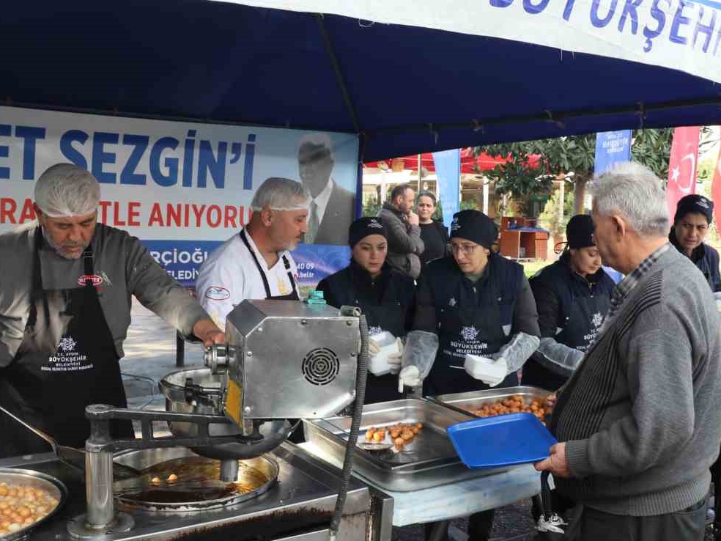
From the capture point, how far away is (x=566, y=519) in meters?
2.48

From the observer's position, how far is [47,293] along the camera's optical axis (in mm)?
2274

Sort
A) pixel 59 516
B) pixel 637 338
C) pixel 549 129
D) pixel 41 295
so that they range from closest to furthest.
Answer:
pixel 59 516, pixel 637 338, pixel 41 295, pixel 549 129

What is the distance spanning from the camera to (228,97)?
3869mm

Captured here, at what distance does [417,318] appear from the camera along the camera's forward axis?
3.29 metres

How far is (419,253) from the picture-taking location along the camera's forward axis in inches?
245

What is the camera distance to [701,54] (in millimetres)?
2125

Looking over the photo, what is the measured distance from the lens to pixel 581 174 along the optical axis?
11368mm

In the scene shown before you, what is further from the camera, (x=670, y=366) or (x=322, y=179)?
(x=322, y=179)

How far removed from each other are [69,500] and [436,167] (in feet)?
24.0

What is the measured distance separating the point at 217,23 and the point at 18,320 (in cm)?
151

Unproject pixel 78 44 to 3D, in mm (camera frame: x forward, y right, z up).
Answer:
(2995, -1232, 985)

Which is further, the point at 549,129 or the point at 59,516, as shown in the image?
the point at 549,129

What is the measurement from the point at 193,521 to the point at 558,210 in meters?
19.6

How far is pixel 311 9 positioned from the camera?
1.49 meters

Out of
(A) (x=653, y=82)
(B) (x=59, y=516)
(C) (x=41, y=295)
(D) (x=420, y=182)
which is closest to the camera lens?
(B) (x=59, y=516)

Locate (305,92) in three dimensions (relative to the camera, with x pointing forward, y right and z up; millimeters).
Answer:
(3928, -316, 1013)

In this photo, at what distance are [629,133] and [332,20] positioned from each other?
4730mm

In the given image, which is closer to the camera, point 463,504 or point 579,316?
point 463,504

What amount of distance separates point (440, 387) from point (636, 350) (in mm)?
1633

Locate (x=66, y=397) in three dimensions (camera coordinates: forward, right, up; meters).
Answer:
(2.30, -0.98, -0.43)

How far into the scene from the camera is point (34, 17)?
272cm

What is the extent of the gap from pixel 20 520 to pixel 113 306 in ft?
3.29
